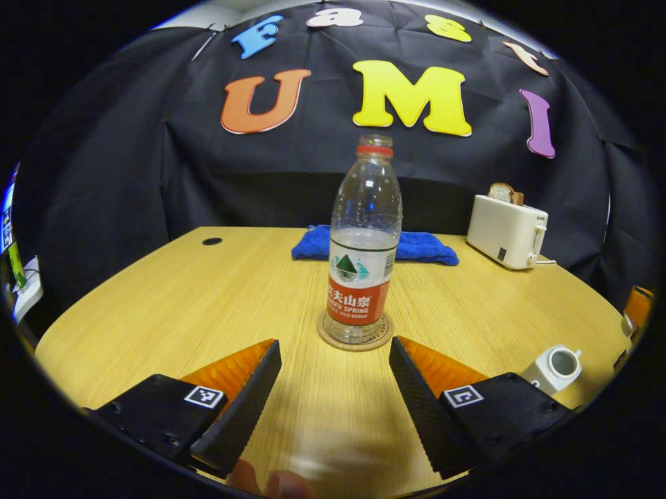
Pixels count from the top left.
1. please estimate depth for the coaster @ <356, 346>
(in inches) Roughly is fine.
8
2. What's the depth of the toaster @ <508, 232> in this frame (inches)? Roughly is fine.
14
3. Estimate the distance that separates the coaster @ <356, 346> and the toaster @ <508, 232>. (in inches) Roughly is fine.
16
4. Of the point at <470, 394> and the point at <168, 177>, which sits deeper in the scene?
point at <168, 177>
5. Please tell me the depth of the point at <209, 387> as seen from the camera. (in inches) Roughly is fine.
3
6. How much distance separates the camera from the point at <358, 218> (inches)? Roughly is fine.
7
